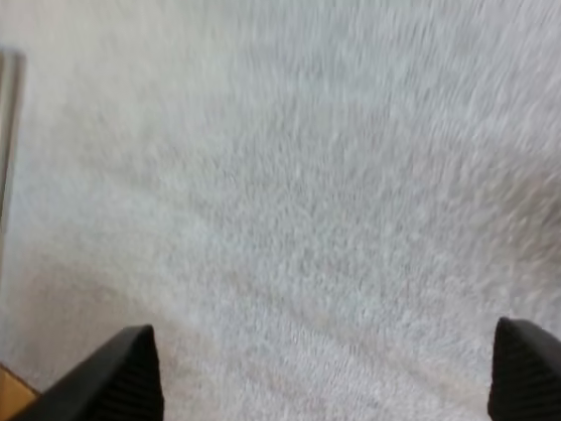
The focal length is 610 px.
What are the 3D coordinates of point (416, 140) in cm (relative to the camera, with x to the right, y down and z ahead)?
(6.0, -3.1, 27.1)

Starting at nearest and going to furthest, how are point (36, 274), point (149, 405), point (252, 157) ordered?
point (149, 405) → point (252, 157) → point (36, 274)

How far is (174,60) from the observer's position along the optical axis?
0.362m

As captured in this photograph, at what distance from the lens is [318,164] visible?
11.89 inches

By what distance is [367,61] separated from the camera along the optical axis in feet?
0.944

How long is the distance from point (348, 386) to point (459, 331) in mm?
71

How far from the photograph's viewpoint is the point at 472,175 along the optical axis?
25.6 centimetres

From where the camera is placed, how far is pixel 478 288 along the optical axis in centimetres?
26.1

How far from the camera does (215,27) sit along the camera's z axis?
1.130 feet

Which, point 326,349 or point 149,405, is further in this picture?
point 326,349

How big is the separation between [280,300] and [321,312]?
0.081 feet

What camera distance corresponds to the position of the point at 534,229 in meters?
0.242

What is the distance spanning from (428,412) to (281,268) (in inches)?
4.00

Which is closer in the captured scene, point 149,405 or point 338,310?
point 149,405

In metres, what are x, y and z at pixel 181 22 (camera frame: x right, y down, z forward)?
(-0.057, -0.108, 0.360)

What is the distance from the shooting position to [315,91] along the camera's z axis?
0.304 meters

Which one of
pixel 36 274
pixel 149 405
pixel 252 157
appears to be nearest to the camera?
pixel 149 405

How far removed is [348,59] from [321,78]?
0.054ft

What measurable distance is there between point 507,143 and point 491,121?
1.2 cm

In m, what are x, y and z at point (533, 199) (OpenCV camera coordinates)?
(0.100, -0.004, 0.242)

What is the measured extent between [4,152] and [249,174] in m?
0.264

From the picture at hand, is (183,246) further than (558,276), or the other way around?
(183,246)

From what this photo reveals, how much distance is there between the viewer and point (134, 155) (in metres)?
0.391
